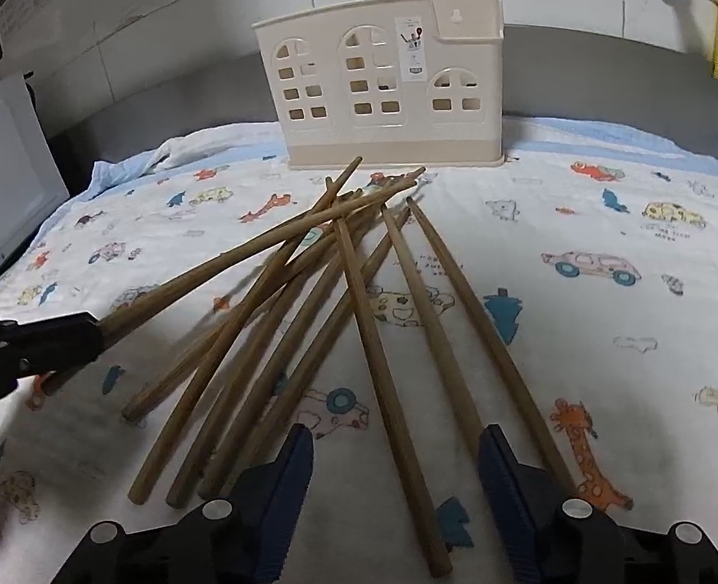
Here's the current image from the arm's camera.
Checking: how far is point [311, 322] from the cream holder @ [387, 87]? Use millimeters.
approx. 196 millimeters
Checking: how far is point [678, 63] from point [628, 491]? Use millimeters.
approx. 431 millimeters
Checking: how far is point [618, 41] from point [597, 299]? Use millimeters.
approx. 321 millimeters
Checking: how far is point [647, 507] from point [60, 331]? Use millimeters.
approx. 232 millimeters
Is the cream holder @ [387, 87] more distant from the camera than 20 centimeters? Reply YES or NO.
YES
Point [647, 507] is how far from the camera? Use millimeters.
approx. 93 millimeters
